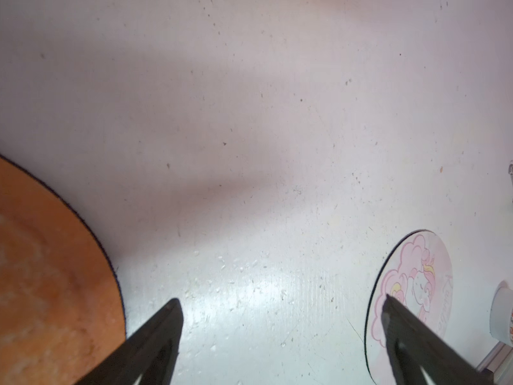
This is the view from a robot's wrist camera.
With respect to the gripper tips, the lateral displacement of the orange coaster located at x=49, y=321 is 11 centimetres left.
